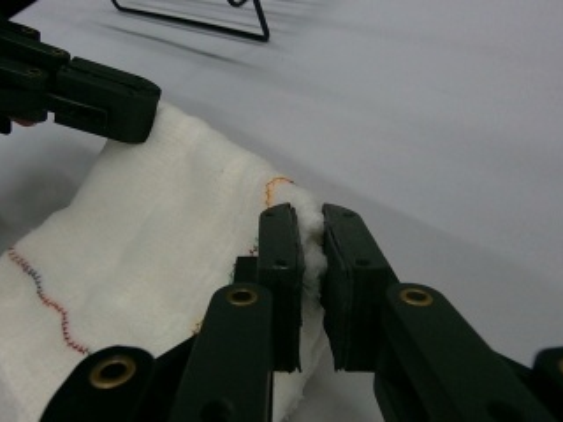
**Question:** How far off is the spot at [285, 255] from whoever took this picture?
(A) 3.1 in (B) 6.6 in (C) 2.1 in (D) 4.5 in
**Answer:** (A) 3.1 in

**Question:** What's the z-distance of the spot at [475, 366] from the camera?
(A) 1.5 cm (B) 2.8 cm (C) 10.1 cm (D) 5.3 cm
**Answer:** (D) 5.3 cm

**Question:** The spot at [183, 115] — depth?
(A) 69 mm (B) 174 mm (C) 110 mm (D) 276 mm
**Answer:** (B) 174 mm

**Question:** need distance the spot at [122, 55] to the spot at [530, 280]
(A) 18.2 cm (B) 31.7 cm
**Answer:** (B) 31.7 cm

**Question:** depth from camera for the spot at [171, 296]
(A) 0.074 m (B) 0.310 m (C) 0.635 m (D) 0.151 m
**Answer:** (D) 0.151 m

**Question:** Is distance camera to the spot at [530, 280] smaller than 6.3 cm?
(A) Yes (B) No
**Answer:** (B) No

